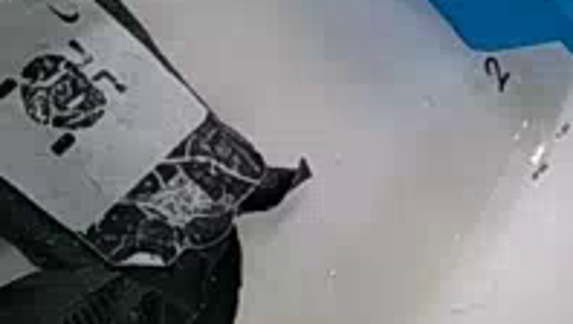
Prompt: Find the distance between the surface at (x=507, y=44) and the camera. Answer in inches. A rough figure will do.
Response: 12 in

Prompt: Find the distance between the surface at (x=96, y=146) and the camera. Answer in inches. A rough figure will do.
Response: 7 in

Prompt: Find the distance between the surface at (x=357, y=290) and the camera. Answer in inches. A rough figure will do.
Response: 10 in

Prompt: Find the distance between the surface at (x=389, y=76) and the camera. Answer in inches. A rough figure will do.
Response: 12 in

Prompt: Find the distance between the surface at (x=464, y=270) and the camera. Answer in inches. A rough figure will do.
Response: 11 in

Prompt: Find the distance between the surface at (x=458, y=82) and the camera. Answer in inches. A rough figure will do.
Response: 12 in

